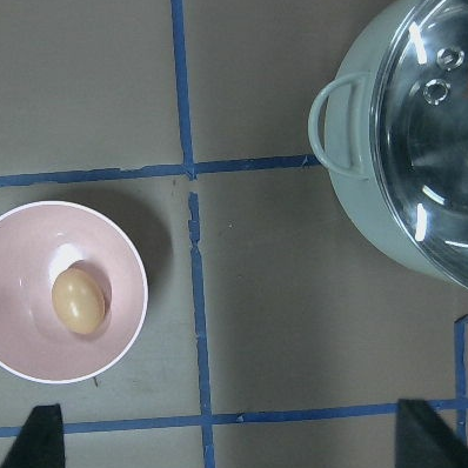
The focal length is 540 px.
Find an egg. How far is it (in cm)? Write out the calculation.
Location: (77, 300)
Edge pixels: (59, 275), (100, 326)
Span in pixels = sqrt((100 - 59)**2 + (326 - 275)**2) = 65 px
Actual span ~ 5.7 cm
Distance = focal length * actual span / span in pixels = 540 * 5.7 / 65 = 47.4 cm
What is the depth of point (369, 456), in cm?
51.6
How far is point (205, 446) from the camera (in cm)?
51.8
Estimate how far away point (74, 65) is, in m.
0.483
